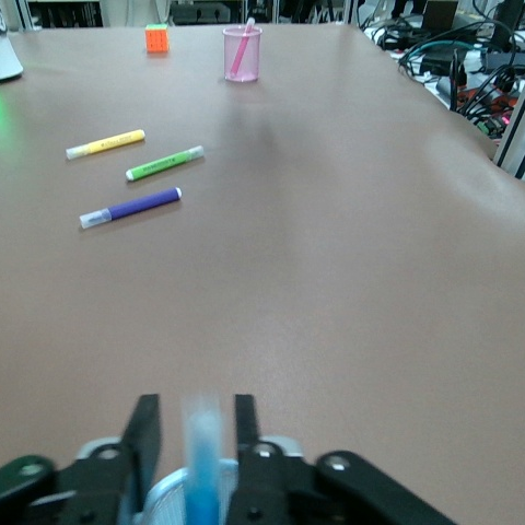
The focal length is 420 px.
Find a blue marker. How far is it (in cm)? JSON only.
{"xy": [115, 212], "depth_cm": 51.3}
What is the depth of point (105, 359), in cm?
34.7
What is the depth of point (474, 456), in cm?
28.0
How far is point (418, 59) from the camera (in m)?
1.067
